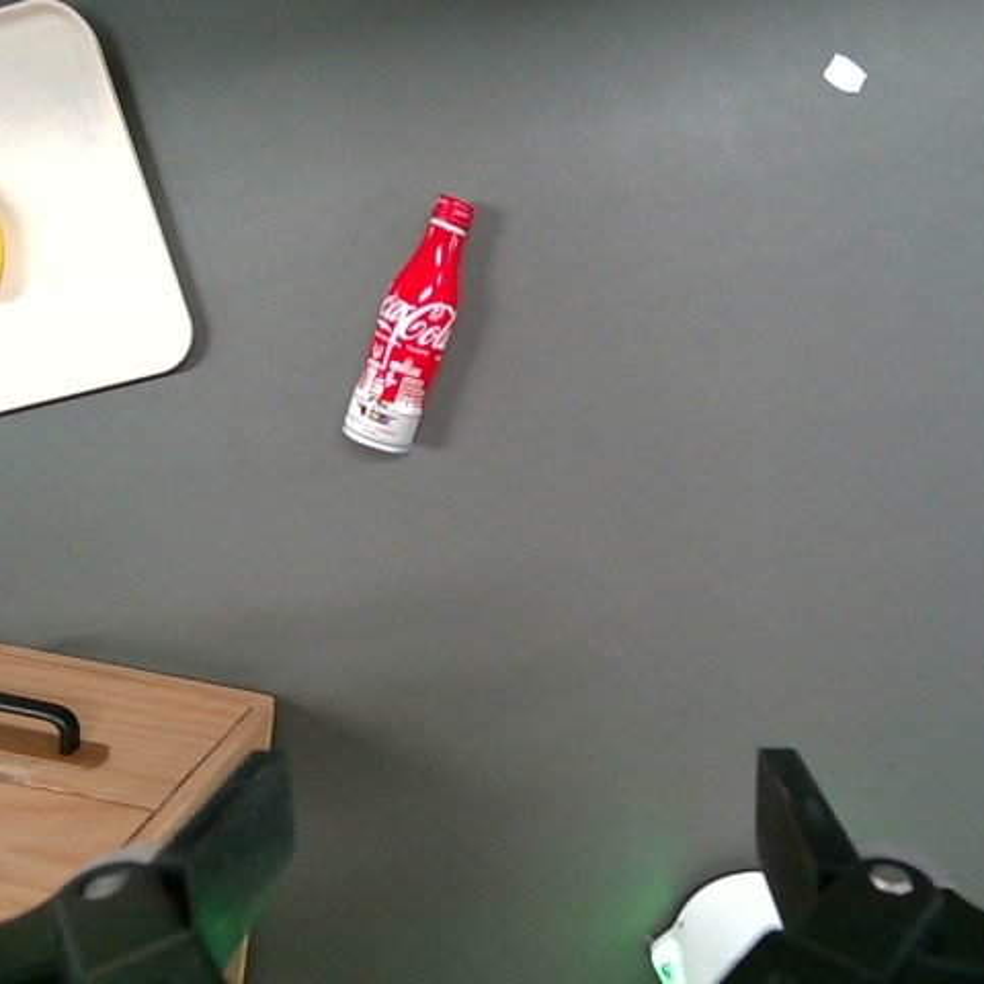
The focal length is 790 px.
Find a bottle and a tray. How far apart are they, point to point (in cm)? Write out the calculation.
Bottle: pixel (417, 316), depth: about 56.0 cm
Tray: pixel (11, 111), depth: about 57.0 cm
Difference across the image: about 33.5 cm
Depth difference = 57.0 - 56.0 = 1.0 cm
Straight-line distance = sqrt(difference across the image^2 + depth difference^2) = sqrt(33.5^2 + 1.0^2) = 33.5 cm
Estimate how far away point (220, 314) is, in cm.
60.3
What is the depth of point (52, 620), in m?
0.65
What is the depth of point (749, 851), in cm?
69.4
